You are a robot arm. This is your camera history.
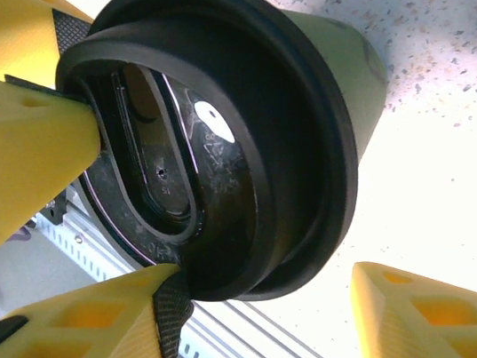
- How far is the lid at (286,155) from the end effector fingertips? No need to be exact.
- approx 42 millimetres
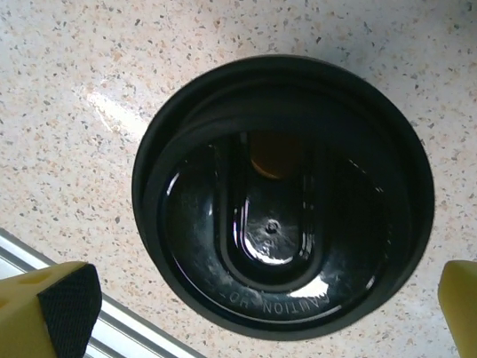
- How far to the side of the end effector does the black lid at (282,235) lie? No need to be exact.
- 4 millimetres to the right, more or less.
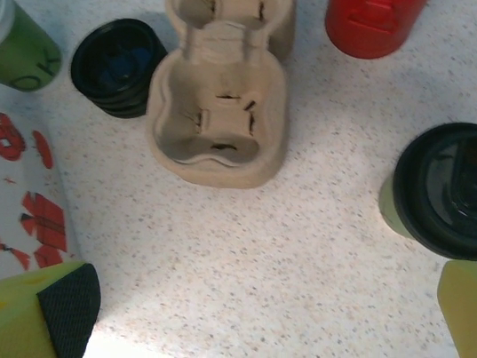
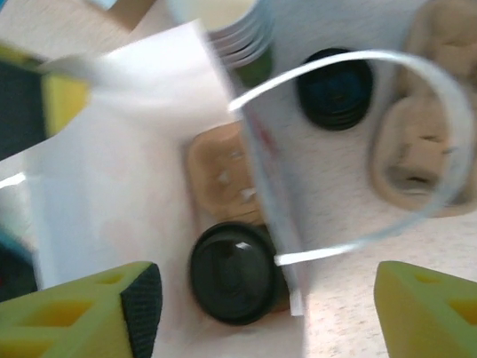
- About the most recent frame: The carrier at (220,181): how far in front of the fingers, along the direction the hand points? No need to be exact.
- 294 millimetres from the fingertips.
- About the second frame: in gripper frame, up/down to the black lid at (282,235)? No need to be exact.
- Move 11 millimetres up.
